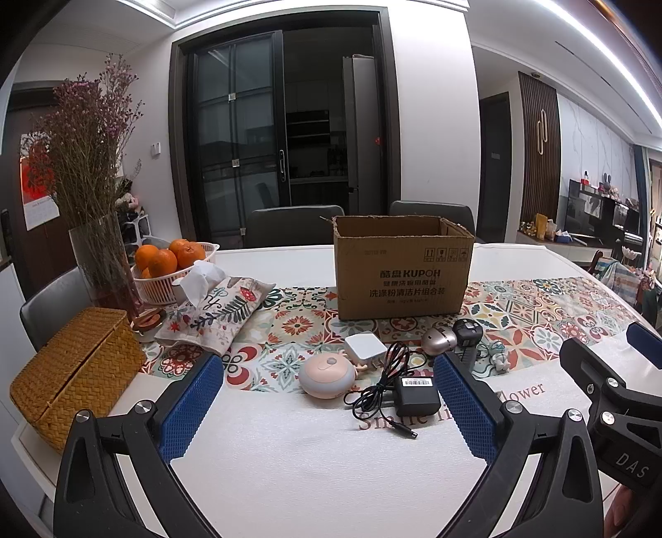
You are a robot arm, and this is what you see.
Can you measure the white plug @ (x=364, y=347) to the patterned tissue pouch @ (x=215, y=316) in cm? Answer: Approx. 22.8 centimeters
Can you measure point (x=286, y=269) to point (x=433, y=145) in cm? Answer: Approx. 132.3 centimeters
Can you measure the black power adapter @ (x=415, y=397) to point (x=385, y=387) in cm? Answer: Approx. 3.8 centimeters
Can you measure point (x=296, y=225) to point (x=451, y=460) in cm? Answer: Approx. 81.4 centimeters
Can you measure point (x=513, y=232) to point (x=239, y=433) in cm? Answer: Approx. 321.4 centimeters
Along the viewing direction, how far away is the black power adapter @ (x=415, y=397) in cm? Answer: Approx. 24.7 centimeters
